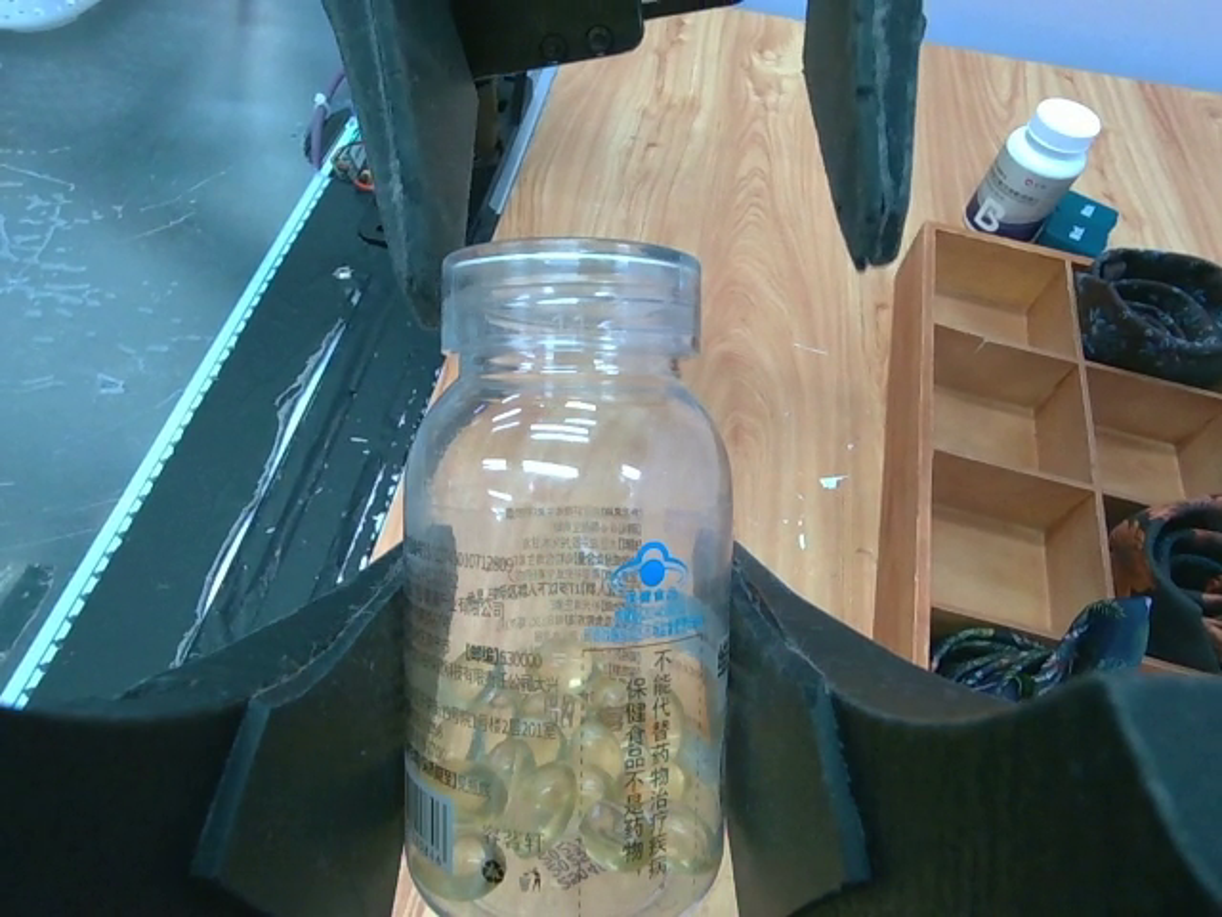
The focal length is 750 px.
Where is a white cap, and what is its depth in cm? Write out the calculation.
Position in the image: (1062, 125)
Opposite edges: (1035, 110), (1093, 140)
Apparent size = √((1093 − 1035)² + (140 − 110)²) = 65 px
Actual size ≈ 3.8 cm
Depth = focal length × actual size / apparent size = 750 × 3.8 / 65 = 43.8 cm
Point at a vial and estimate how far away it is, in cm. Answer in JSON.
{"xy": [566, 524], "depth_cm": 9.2}
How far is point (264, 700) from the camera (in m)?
0.07
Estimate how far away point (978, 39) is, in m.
0.66
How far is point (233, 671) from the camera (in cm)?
8.1
